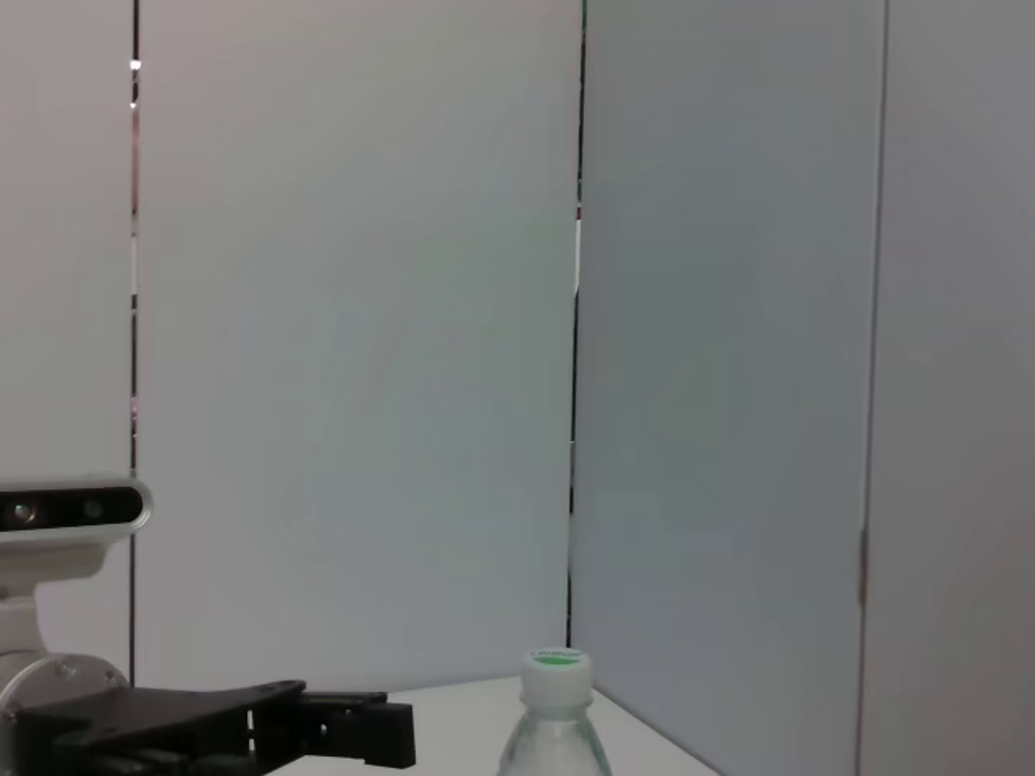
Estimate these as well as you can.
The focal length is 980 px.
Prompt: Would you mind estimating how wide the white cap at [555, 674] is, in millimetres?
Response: around 31 mm

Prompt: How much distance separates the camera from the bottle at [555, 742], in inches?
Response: around 17.1 in

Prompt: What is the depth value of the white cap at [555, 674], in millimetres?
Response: around 431 mm

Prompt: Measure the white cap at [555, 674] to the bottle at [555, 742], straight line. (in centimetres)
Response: around 3.1 cm

